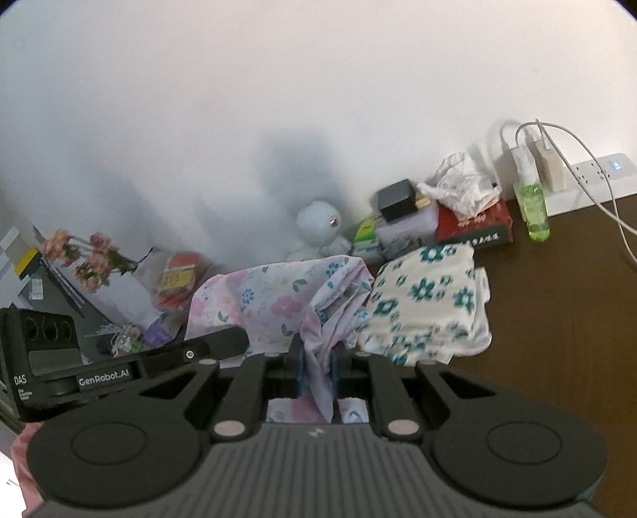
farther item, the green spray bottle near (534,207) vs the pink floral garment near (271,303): the green spray bottle
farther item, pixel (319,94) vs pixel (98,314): pixel (98,314)
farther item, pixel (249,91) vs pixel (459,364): pixel (249,91)
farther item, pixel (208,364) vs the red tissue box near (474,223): the red tissue box near (474,223)
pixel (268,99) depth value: 41.4 centimeters
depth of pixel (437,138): 37.2 centimeters
